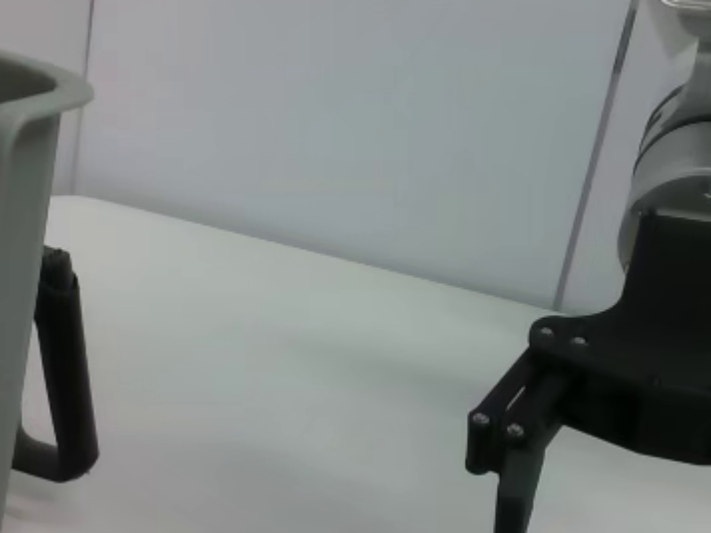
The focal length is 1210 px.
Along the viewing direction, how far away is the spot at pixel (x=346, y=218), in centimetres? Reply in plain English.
That's 91.9 centimeters.
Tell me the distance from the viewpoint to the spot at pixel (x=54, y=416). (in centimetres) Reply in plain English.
The depth is 46.9 centimeters.
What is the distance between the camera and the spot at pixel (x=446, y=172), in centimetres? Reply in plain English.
About 89.4 centimeters from the camera.
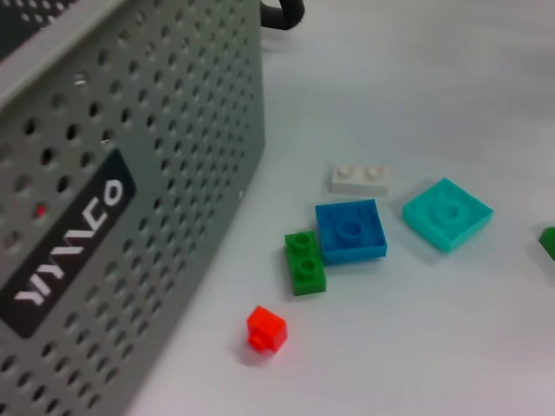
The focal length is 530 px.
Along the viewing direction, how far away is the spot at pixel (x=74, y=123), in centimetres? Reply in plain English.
That's 14.1 centimeters.
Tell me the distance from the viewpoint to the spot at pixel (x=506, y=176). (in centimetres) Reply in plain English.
The depth is 29.4 centimeters.
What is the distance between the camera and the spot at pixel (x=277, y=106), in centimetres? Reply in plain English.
About 35.0 centimeters from the camera.
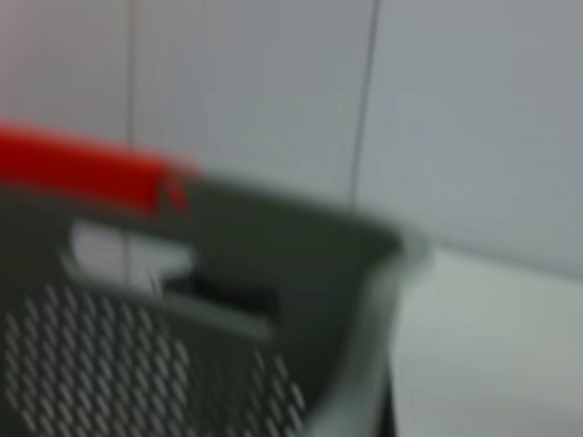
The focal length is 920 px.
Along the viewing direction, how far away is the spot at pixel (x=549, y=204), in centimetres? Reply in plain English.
That's 85.5 centimeters.
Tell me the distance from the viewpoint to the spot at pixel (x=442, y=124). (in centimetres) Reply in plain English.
The depth is 87.9 centimeters.
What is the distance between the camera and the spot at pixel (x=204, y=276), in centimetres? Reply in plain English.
About 46.1 centimeters from the camera.
